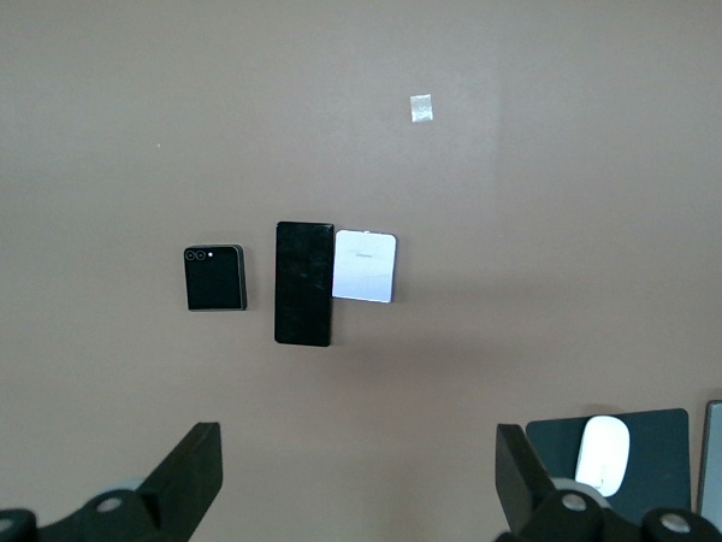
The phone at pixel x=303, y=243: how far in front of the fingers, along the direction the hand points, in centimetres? 41.9
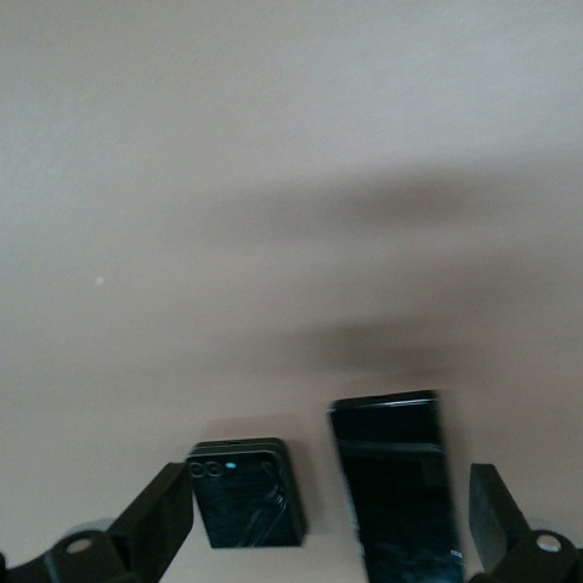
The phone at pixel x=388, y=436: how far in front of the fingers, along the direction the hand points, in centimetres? 13.0
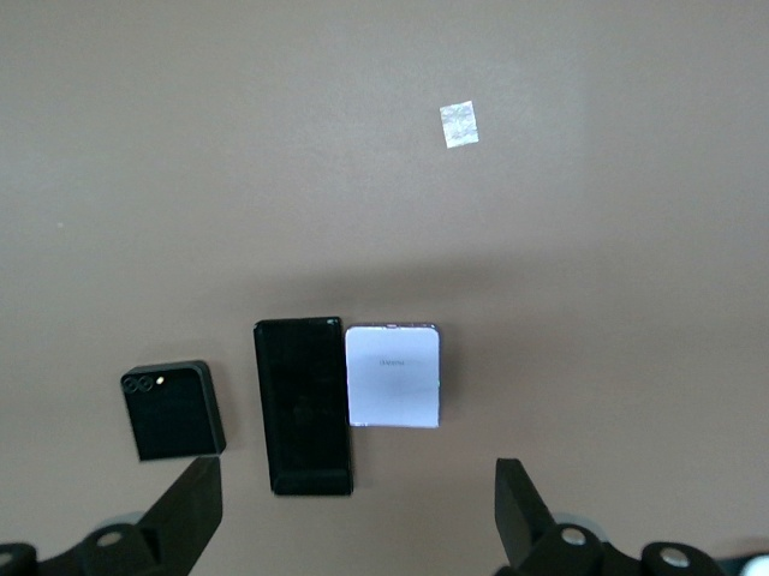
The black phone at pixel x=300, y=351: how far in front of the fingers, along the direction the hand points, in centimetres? 21.4
